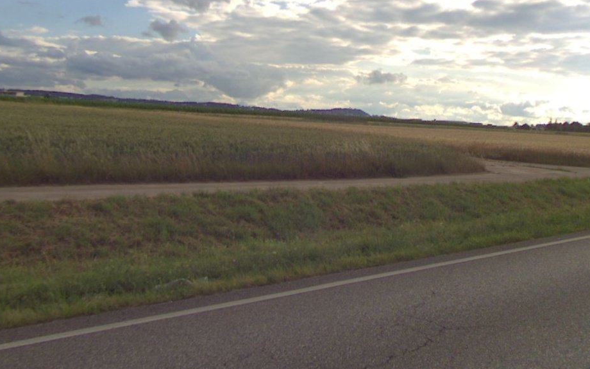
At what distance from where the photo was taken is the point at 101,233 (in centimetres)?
938

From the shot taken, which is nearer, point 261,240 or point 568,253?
point 568,253

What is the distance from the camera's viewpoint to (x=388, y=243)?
9527 millimetres

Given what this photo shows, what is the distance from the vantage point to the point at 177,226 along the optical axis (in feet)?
33.5

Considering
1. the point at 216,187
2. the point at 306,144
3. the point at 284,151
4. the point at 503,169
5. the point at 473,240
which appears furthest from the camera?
the point at 503,169

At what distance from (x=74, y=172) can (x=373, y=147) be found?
981 centimetres

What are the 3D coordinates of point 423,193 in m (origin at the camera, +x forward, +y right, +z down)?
(15.14, 3.05, 0.19)

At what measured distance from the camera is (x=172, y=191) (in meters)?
13.3

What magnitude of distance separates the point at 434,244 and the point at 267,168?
873 centimetres

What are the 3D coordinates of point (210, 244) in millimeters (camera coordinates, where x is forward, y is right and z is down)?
(9955, -1304, 886)

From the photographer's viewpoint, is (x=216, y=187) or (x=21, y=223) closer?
(x=21, y=223)

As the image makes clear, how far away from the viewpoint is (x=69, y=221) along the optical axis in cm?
943

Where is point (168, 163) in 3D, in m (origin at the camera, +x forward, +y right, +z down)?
(15.75, -3.11, -0.51)

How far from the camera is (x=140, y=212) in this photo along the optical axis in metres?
10.4

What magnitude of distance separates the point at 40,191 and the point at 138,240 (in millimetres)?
3818

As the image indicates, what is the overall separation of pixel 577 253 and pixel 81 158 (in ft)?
34.1

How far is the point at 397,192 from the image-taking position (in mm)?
14737

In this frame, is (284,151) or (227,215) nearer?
(227,215)

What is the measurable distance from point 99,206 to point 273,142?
1075cm

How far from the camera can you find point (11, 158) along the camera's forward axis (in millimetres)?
13360

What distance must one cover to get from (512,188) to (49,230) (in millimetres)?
12542

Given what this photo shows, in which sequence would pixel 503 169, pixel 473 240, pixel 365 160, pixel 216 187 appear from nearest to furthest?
pixel 473 240 < pixel 216 187 < pixel 365 160 < pixel 503 169

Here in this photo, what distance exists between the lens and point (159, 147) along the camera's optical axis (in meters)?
16.4
